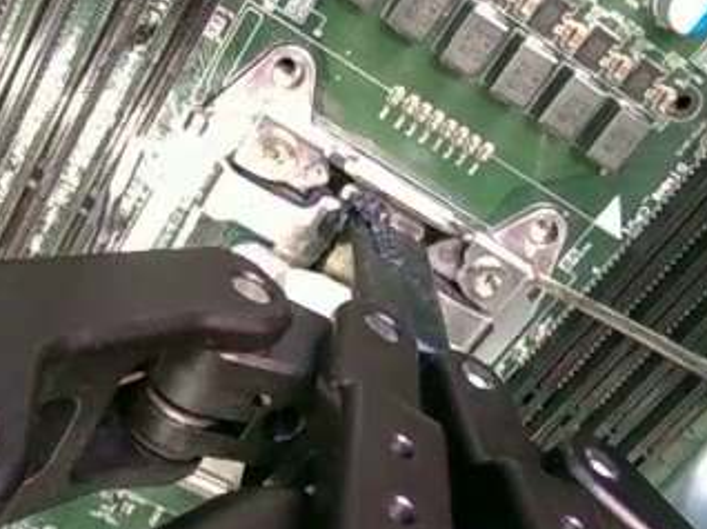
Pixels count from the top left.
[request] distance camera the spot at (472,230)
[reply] 6.5 inches
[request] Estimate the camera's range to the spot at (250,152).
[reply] 6.2 inches
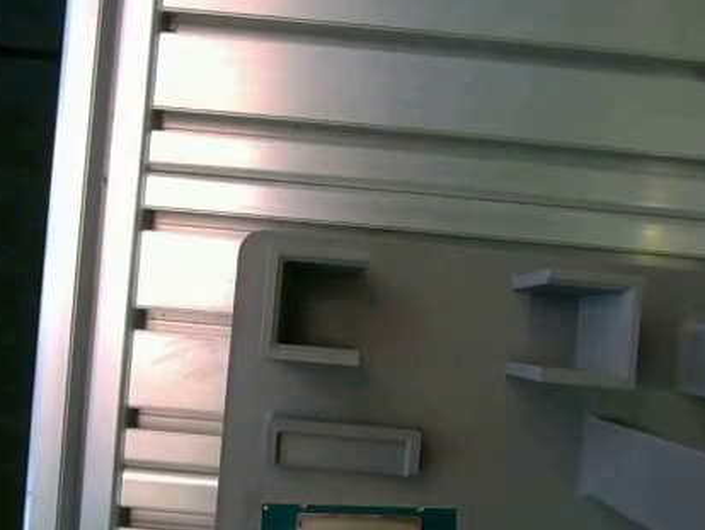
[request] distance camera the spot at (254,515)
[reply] 10.0 inches
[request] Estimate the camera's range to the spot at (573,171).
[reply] 11.0 inches
